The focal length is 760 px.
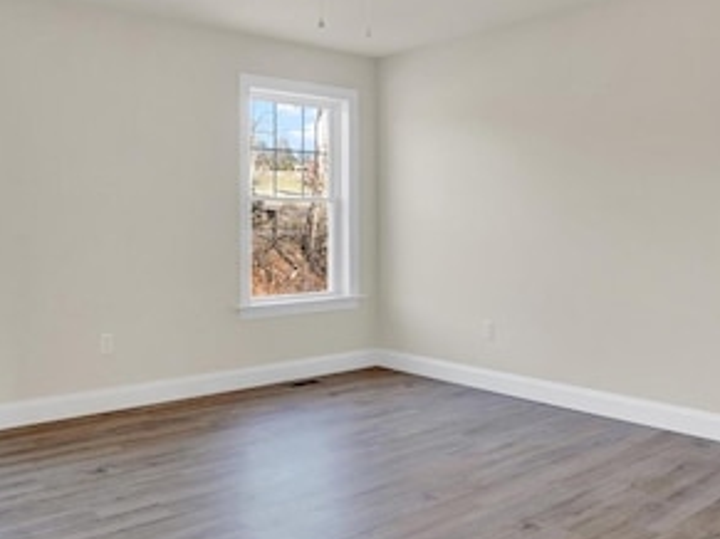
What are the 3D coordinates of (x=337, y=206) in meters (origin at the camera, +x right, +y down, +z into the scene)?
(-0.18, -0.52, 6.08)

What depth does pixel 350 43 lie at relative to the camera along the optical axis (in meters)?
5.60

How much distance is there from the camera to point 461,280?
562 cm

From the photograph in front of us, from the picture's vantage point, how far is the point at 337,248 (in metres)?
6.11

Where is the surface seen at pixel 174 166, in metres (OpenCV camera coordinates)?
(-1.25, -0.70, 5.07)

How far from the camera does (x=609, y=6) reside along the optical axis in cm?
457

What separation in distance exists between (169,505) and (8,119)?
8.17ft

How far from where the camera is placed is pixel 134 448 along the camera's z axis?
4.08m

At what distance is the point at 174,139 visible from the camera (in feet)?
16.6

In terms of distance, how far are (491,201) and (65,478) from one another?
325 centimetres

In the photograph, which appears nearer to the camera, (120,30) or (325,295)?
(120,30)

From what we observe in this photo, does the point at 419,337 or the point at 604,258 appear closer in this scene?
the point at 604,258

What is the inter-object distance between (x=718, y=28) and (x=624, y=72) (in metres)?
0.59

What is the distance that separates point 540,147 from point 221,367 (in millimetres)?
2660

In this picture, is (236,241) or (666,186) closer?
(666,186)

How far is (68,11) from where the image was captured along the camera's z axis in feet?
14.9

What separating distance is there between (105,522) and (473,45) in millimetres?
3948

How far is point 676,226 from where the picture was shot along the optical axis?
14.4 feet

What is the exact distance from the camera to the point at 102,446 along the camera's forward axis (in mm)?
4121

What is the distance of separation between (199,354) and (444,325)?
1.82 m

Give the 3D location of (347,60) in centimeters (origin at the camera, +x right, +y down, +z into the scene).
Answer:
(-10, -166, 594)
